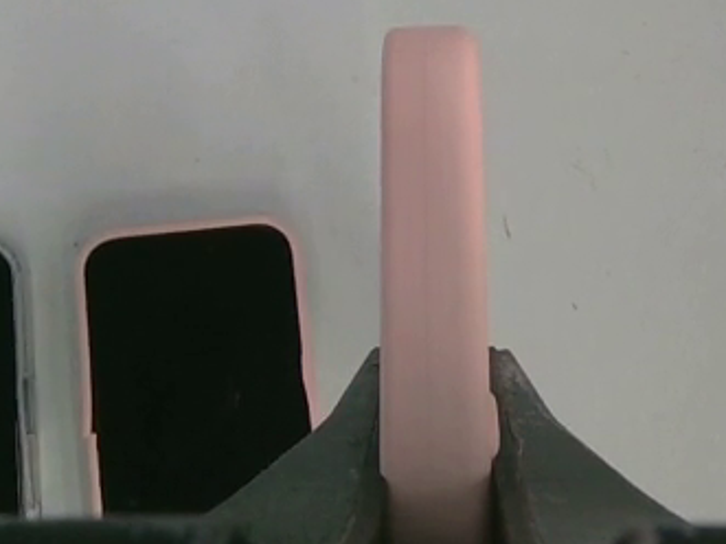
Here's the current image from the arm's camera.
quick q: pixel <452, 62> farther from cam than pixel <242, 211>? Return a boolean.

False

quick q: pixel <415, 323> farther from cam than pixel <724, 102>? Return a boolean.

False

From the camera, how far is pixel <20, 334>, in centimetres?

29.6 cm.

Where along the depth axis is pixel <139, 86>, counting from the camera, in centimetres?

31.9 cm.

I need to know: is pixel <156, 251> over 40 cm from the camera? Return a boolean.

False

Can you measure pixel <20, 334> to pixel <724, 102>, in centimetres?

28.6 cm.

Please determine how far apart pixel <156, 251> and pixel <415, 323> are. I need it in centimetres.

21.8 cm.

